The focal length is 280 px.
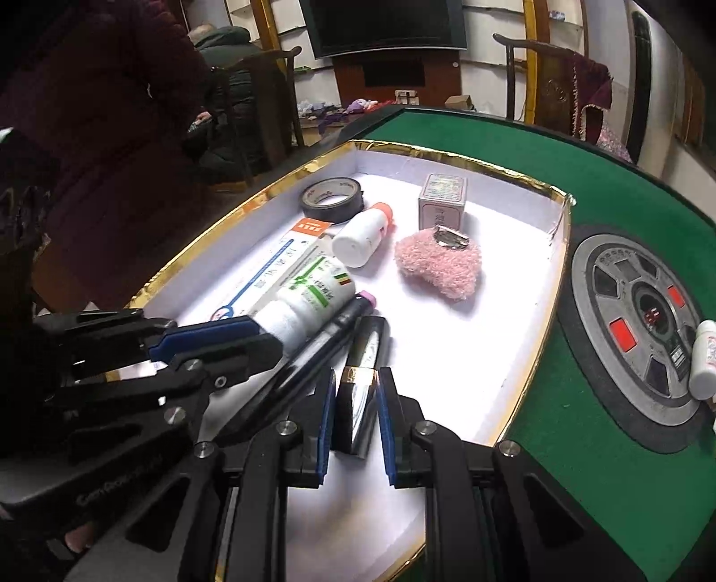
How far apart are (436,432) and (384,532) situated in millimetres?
64

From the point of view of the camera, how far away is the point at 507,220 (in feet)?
0.649

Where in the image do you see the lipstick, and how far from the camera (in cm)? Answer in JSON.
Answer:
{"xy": [364, 385], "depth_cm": 11.5}

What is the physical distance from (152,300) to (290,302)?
11.6cm

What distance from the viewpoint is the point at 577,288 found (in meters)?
0.150

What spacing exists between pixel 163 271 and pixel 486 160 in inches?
14.05

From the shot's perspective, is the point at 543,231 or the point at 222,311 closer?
the point at 222,311

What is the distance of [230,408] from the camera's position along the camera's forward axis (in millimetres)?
132

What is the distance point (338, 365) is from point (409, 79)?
230.5 centimetres

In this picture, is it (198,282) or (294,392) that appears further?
(198,282)

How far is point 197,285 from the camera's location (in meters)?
0.187

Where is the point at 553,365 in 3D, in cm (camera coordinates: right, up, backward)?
(11.3, -3.4, -12.5)

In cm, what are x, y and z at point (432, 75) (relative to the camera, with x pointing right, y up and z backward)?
(57.3, 170.2, -146.8)

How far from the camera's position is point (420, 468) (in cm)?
6.4

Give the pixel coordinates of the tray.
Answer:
(528, 372)

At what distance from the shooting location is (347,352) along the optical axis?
0.480 ft

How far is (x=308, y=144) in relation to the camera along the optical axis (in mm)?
1945

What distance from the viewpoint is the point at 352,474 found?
10.9 centimetres

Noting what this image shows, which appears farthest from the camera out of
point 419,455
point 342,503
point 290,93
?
point 290,93
